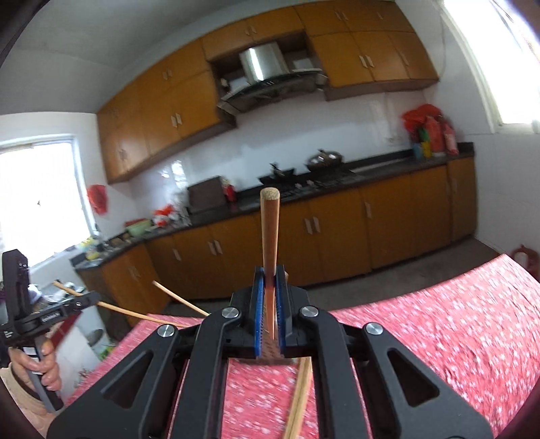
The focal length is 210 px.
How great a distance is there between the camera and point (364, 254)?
1.43 m

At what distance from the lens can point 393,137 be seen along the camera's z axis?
5.364 ft

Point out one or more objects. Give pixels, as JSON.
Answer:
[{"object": "upright wooden handle", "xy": [269, 230]}]

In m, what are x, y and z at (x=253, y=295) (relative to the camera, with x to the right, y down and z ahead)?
(-0.007, 0.035, 0.092)

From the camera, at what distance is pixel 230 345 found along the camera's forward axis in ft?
0.21

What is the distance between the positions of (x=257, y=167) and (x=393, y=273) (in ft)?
5.01

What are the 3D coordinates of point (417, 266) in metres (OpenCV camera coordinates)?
(1.172, 0.376, 1.320)

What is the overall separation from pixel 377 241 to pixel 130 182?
283.2 centimetres

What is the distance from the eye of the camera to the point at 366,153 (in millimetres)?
1734

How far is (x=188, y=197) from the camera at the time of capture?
207.5 centimetres

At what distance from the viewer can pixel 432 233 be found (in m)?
1.27

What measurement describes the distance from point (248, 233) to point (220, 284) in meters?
0.55

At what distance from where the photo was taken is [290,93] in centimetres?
158.2

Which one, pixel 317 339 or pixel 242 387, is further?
pixel 242 387

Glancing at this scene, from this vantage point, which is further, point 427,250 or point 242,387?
point 427,250

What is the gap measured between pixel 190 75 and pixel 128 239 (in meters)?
1.79

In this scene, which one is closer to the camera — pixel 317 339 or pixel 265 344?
pixel 317 339

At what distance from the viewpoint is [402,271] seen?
53.30 inches
